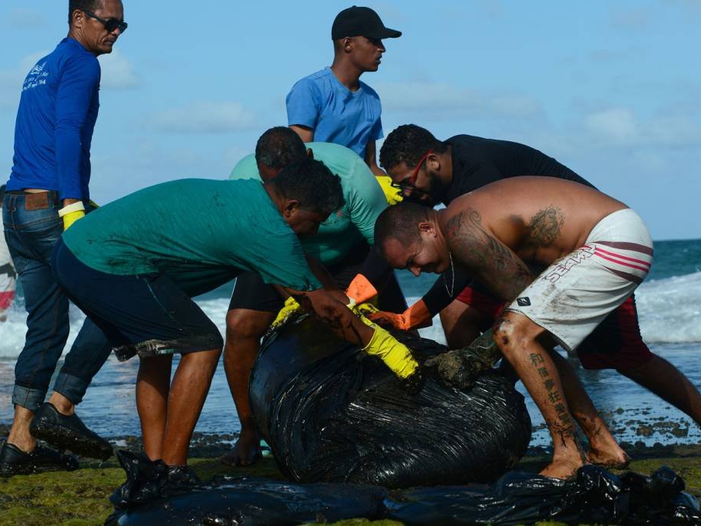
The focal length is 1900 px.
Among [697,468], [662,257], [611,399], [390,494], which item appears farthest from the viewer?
[662,257]

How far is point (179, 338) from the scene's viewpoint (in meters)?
7.27

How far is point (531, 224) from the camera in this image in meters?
7.73

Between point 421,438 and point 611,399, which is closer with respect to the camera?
point 421,438

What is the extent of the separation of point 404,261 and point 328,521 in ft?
6.03

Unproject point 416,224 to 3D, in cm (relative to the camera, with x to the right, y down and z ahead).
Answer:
(27, -16, 778)

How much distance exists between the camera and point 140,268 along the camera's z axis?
7.29 m

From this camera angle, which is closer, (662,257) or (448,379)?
(448,379)

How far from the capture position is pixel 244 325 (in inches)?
364

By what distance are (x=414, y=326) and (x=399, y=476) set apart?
1.73 metres

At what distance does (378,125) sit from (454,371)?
351 cm

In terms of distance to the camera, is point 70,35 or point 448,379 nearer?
point 448,379

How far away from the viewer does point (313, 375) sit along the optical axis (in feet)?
25.3

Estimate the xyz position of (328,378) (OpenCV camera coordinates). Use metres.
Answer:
(-0.09, 0.47, 7.67)

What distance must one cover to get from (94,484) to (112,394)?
7.53 metres

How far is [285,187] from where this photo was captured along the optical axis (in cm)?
707

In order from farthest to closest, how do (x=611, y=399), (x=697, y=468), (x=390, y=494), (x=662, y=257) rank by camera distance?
1. (x=662, y=257)
2. (x=611, y=399)
3. (x=697, y=468)
4. (x=390, y=494)

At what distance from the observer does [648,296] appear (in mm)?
33222

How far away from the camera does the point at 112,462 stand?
990cm

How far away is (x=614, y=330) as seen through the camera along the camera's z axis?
8669 mm

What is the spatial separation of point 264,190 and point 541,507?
1756 mm

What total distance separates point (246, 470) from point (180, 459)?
5.06 feet

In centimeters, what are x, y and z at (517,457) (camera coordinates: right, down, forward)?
(66, 77, 755)
